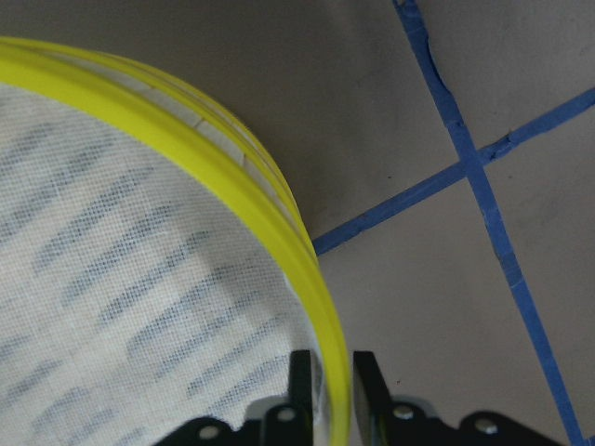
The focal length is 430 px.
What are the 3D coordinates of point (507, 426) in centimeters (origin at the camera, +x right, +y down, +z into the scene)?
(5.0, 5.0, 10.5)

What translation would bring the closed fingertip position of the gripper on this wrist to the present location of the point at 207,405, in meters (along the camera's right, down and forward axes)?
(-0.049, 0.014, 0.012)

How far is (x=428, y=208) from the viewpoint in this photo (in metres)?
0.24

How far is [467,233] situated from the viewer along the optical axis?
0.25 meters

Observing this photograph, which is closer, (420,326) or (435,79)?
(435,79)

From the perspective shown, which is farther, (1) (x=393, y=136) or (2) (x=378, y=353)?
(2) (x=378, y=353)

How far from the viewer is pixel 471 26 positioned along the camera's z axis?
21.3cm

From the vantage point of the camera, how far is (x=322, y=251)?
0.24 meters

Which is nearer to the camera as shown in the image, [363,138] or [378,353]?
[363,138]

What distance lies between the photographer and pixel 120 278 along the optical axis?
163 mm

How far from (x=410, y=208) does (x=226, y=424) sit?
16.4cm

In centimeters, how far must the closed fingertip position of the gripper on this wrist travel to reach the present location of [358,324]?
10.2

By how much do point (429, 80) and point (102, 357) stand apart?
0.20 metres

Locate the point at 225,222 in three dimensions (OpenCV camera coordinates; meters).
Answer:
(-0.027, 0.001, 0.150)

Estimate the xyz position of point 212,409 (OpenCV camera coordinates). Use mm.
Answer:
(-36, 76, 172)

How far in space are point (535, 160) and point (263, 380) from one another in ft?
0.62

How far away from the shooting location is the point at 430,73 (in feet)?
0.72

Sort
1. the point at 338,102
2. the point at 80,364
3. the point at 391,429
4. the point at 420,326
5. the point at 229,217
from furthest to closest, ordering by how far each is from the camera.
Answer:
the point at 420,326 > the point at 338,102 > the point at 80,364 > the point at 229,217 > the point at 391,429

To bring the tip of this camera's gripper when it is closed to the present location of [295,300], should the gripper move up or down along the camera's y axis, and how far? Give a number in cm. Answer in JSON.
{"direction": "up", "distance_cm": 3.1}

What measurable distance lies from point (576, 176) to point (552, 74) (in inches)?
2.38

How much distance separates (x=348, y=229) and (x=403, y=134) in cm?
5.9

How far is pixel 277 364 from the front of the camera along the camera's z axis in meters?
0.17

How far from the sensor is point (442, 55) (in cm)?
21.6

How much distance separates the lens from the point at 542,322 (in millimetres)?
273

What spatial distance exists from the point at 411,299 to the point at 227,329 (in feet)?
0.43

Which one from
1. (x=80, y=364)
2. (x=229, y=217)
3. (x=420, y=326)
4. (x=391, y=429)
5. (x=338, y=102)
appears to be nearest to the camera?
(x=391, y=429)

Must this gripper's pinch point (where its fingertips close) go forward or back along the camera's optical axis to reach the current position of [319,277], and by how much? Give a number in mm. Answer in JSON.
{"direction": "back", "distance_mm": 35}
